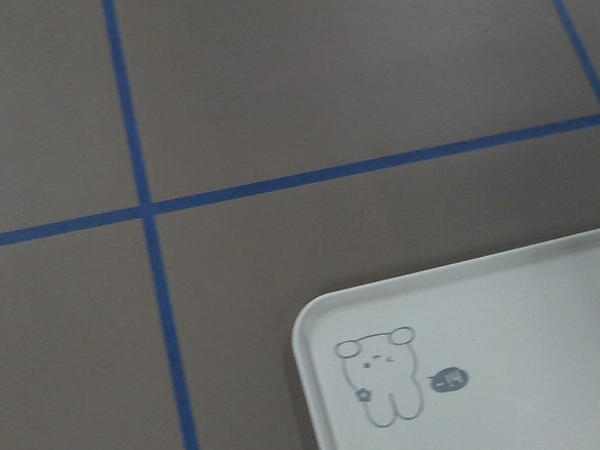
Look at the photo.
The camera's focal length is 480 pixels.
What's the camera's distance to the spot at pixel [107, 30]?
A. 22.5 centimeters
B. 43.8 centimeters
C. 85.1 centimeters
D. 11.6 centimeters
B. 43.8 centimeters
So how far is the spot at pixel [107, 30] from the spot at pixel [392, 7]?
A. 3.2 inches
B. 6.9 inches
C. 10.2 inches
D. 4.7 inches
C. 10.2 inches
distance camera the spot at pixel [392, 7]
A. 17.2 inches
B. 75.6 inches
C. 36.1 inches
A. 17.2 inches
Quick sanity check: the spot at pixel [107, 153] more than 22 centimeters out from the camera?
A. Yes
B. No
A. Yes
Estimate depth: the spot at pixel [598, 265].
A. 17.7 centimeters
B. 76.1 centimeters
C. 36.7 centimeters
C. 36.7 centimeters
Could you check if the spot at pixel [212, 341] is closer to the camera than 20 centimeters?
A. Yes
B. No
B. No
